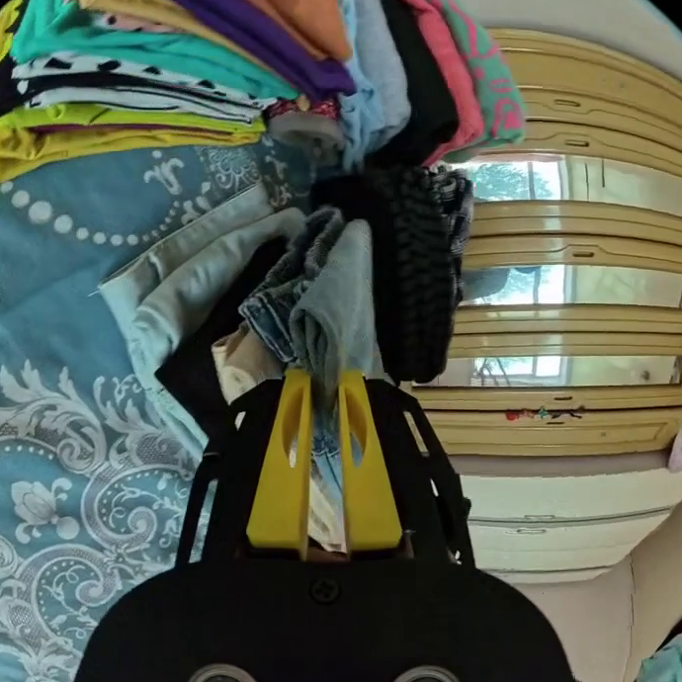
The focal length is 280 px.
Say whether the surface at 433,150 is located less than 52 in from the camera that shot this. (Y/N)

Y

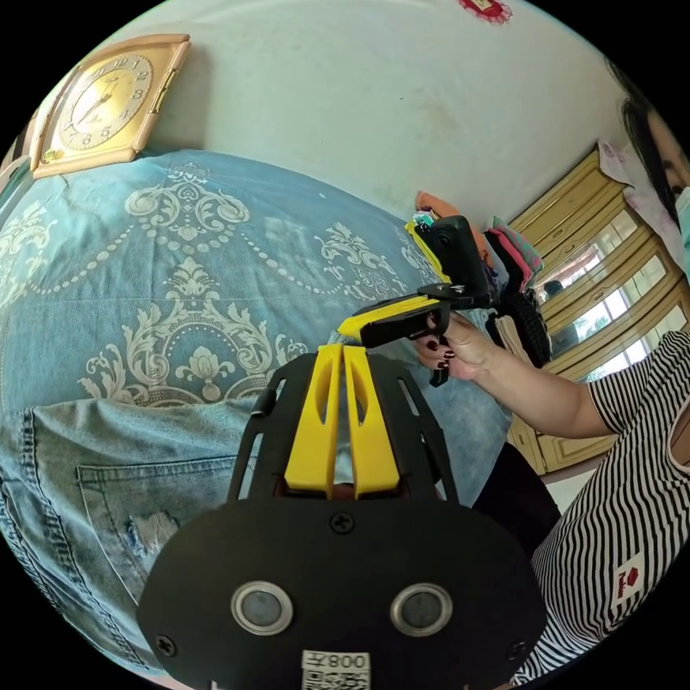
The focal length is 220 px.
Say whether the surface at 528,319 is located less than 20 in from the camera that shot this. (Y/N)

N

